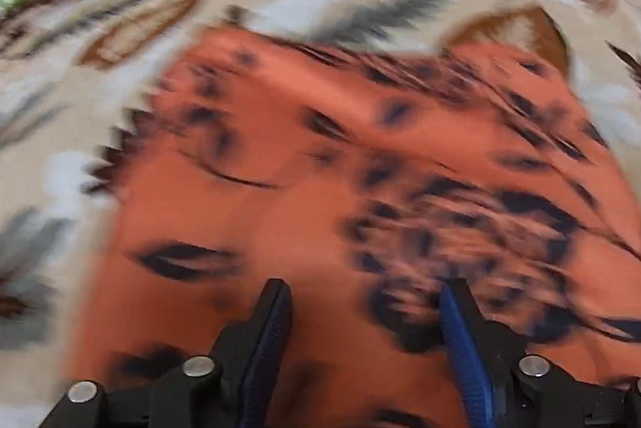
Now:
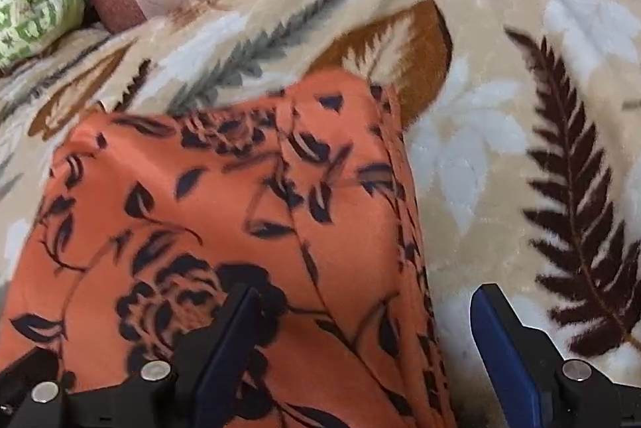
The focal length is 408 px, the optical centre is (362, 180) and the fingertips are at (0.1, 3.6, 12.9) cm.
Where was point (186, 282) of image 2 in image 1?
[446, 202]
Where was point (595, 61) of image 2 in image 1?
out of view
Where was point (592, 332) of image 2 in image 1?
out of view
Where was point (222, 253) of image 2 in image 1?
[480, 178]
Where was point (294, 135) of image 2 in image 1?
[498, 89]
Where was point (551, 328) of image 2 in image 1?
out of view
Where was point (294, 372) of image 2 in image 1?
[602, 286]
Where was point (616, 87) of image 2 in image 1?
out of view
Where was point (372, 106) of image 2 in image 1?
[562, 80]
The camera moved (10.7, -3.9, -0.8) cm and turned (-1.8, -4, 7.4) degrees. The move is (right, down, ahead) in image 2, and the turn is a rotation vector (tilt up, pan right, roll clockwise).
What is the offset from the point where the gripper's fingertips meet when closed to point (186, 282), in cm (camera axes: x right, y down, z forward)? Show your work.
Same point in image 1: (446, 202)
Lens distortion: large, but it mostly cancels out here
With the camera's turn undone = (446, 202) rotated by (1.8, 4, -7.4) degrees = (477, 176)
Shift in x = 477 - 186 = 291 px
Pixels from centre = 477 - 362 = 115 px
Depth = (focal length × move right - pixels from centre × move ahead) / shift = (408 × 10.7 - 115 × (-0.8)) / 291 = (4365.6 - (-92)) / 291 = 4457.6 / 291 = 15.3 cm
Right of the camera ≈ -7.2 cm
Down from the camera ≈ 4.2 cm
Offset = (right, down, depth) - fingertips = (-7.2, 4.2, 15.3) - (0.1, 3.6, 12.9) = (-7.3, 0.6, 2.4) cm
Would the fingertips close on that exact spot? no
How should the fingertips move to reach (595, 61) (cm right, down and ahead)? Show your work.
Same point in image 1: out of view, so can't triangulate
Estimated depth ≈ 22.2 cm
Right of the camera ≈ 14.9 cm
Down from the camera ≈ -7.6 cm
Offset = (right, down, depth) - fingertips = (14.9, -7.6, 22.2) - (0.1, 3.6, 12.9) = (14.8, -11.2, 9.3) cm
Would the fingertips close on that exact spot? no
